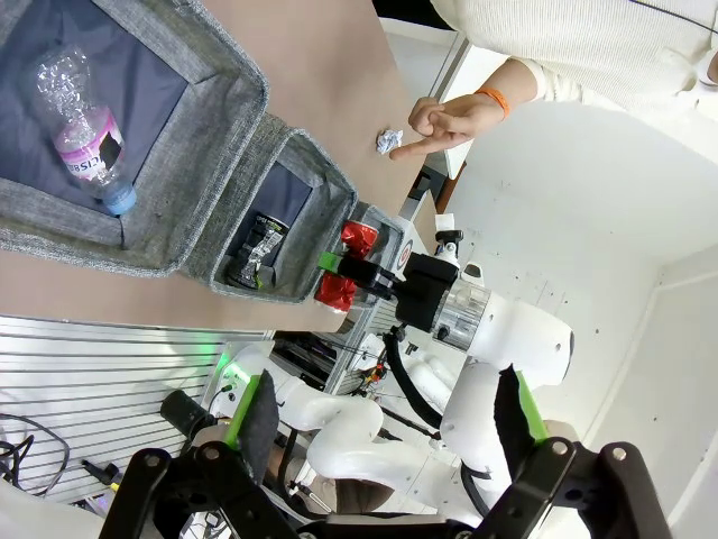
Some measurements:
So how far away from us is point (366, 335) in this picture?
A. 1058 mm
B. 748 mm
C. 2118 mm
D. 1497 mm
C

How big is the depth gap between point (511, 172) and point (616, 482)?
A. 3194 mm
B. 1679 mm
C. 6076 mm
D. 883 mm
A

Which is nearer in depth, point (543, 18) or point (199, 176)?
A. point (199, 176)
B. point (543, 18)
A

